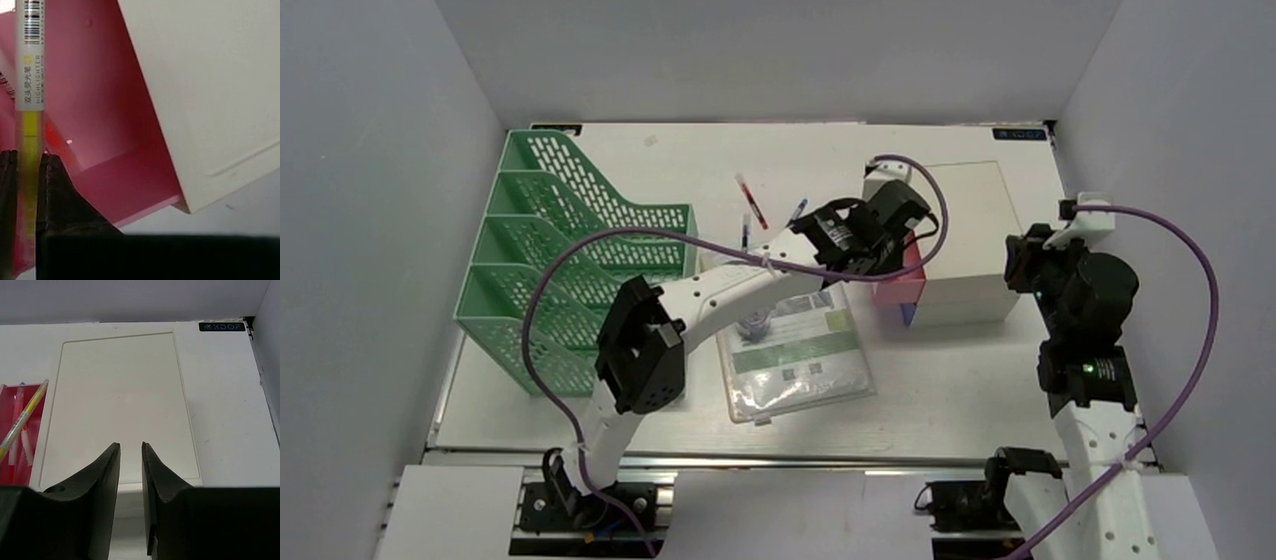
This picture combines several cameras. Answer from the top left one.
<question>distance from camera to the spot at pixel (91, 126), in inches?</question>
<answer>8.8 inches</answer>
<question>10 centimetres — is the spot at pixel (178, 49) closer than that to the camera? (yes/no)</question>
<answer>no</answer>
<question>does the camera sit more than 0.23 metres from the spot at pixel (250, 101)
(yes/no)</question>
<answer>no</answer>
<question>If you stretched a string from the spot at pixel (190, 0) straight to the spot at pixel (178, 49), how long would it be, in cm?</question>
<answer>1.8 centimetres</answer>
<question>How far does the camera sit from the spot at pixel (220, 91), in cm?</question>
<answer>16.9 centimetres</answer>
